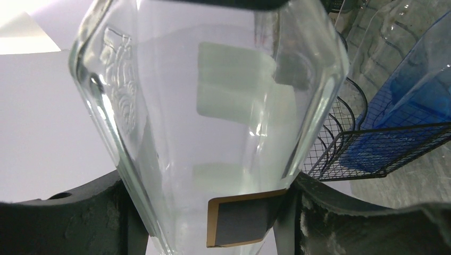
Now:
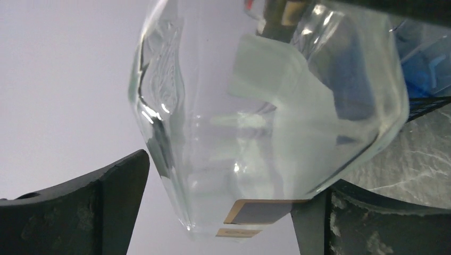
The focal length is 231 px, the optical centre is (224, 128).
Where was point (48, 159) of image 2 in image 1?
hidden
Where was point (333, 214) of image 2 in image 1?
on the gripper
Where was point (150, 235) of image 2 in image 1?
out of view
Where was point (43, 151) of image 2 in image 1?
hidden
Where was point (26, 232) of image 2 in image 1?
on the gripper
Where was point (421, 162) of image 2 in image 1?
out of view
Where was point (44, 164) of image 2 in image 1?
hidden
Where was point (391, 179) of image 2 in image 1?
hidden
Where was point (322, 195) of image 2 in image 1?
on the gripper
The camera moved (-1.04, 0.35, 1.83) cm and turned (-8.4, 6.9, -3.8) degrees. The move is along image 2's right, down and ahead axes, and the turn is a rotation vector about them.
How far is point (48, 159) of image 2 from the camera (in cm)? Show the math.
In image 1: hidden, so can't triangulate
Estimated depth ≈ 54.8 cm
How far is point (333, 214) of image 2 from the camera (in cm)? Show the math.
In image 1: it moves with the camera, so can't triangulate
Estimated depth ≈ 8.3 cm
